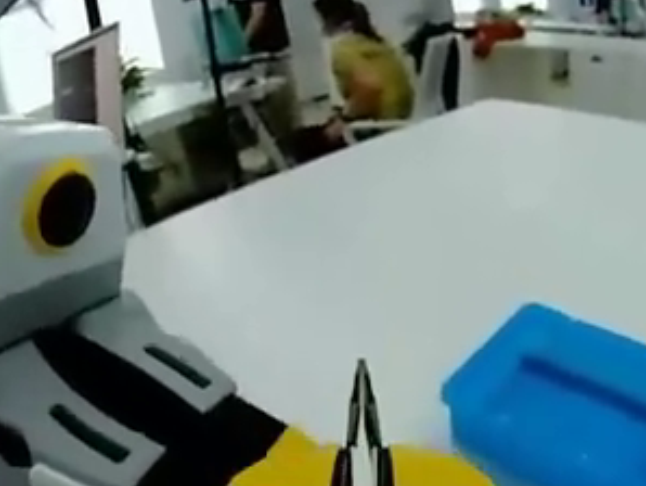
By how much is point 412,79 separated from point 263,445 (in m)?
1.970

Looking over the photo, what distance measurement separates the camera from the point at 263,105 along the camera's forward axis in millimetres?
2451

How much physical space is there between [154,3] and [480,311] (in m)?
4.503

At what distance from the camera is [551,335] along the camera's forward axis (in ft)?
1.054

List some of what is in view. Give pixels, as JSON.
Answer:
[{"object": "thin dark tweezers", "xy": [360, 430]}]

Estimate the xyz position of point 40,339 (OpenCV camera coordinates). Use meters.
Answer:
(-0.091, 0.031, 0.125)

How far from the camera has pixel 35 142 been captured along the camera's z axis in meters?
0.103

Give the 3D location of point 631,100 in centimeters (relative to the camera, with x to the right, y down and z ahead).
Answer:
(171.2, -78.4, 204.8)

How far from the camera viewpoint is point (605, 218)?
0.521 metres

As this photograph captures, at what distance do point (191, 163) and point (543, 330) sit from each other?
2.710m

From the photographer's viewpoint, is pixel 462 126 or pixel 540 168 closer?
pixel 540 168

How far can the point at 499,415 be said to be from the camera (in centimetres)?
30.4

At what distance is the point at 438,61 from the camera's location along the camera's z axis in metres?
1.758

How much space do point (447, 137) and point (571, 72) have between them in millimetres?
1997

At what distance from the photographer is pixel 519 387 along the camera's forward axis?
0.322 metres

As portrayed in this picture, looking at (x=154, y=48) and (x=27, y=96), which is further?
(x=154, y=48)

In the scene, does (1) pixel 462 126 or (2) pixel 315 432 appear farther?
(1) pixel 462 126

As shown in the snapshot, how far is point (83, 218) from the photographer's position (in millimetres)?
125
